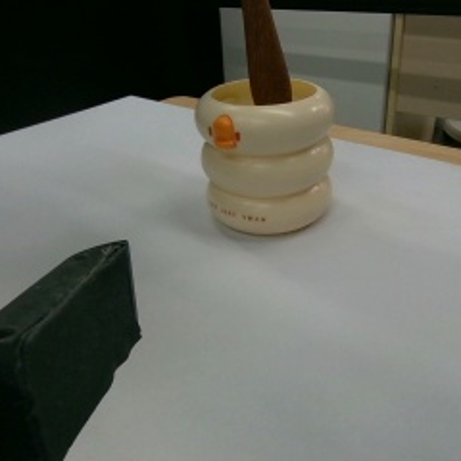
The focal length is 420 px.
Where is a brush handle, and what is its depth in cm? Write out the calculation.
Pixel: (266, 48)
Edge pixels: (247, 54), (281, 49)
Size in the image = √((281 − 247)² + (54 − 49)²) = 34 px
Actual size ≈ 2.4 cm
Distance from the camera = focal length × actual size / size in the image = 420 × 2.4 / 34 = 29.6 cm
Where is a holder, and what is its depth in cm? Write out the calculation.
Pixel: (267, 160)
Edge pixels: (202, 156), (331, 156)
Size in the image = 331 − 202 = 129 px
Actual size ≈ 9.5 cm
Distance from the camera = focal length × actual size / size in the image = 420 × 9.5 / 129 = 30.9 cm
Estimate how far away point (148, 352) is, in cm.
23.0
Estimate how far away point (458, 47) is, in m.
1.299
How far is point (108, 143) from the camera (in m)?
0.500
